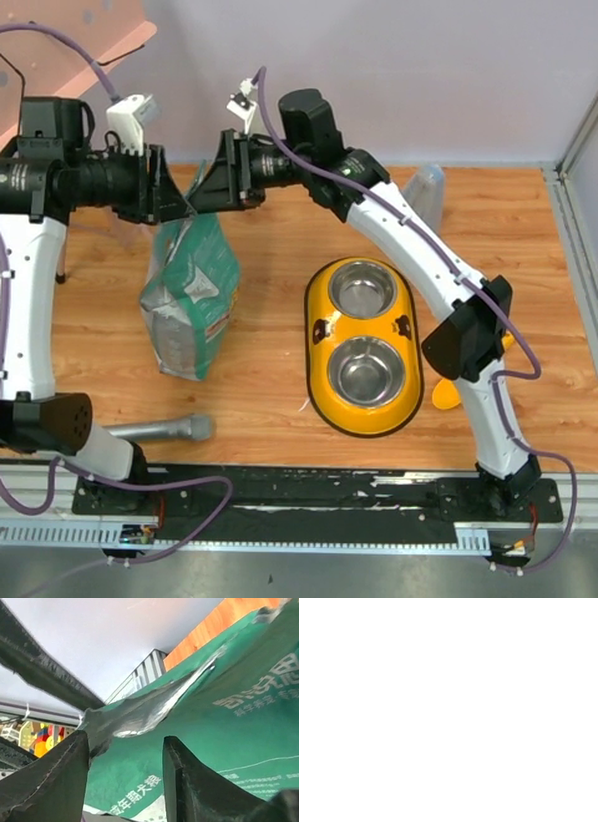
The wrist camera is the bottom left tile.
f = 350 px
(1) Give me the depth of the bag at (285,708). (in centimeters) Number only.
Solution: 13.8
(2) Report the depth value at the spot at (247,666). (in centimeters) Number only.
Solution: 11.4
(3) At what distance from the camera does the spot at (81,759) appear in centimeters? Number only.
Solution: 13.0
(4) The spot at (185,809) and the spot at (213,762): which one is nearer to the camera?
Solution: spot at (185,809)
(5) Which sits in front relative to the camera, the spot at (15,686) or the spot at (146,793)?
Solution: spot at (146,793)
